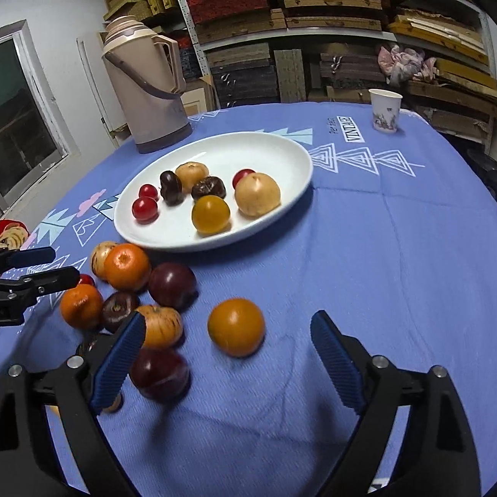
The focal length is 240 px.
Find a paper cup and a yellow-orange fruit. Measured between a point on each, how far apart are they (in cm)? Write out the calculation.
Paper cup: at (386, 110), depth ≈ 31.3 cm
Yellow-orange fruit: at (236, 327), depth ≈ 13.9 cm
Gap in the image plane ≈ 43.8 cm
Depth gap = 31.3 - 13.9 = 17.4 cm
Total distance = √(gap in the image plane² + depth gap²) = √(43.8² + 17.4²) = 47.1 cm
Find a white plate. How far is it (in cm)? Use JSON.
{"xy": [292, 161], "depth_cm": 28.1}
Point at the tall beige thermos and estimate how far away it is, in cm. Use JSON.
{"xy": [149, 77], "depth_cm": 39.8}
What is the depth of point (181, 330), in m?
0.165
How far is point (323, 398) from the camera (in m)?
0.119
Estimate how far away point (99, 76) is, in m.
1.105
